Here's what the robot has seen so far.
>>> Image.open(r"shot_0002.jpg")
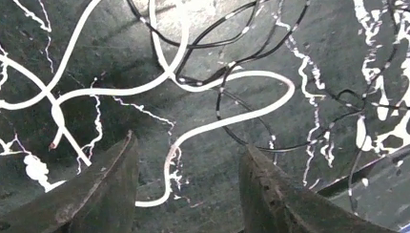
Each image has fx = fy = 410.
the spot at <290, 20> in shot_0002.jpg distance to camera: 0.188m
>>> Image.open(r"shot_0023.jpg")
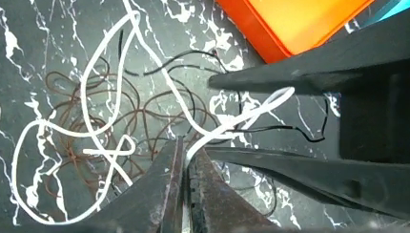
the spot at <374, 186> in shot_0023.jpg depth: 0.167m
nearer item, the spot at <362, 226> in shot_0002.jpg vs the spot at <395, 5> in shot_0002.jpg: The spot at <362, 226> in shot_0002.jpg
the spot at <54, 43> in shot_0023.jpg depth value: 0.437m
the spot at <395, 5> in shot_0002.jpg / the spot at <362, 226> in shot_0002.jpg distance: 0.165m
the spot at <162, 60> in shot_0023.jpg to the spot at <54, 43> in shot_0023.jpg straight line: 0.118m
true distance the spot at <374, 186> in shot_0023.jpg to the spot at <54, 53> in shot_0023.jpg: 0.366m
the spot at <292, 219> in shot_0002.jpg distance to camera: 0.078m
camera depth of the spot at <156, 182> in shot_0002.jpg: 0.201m
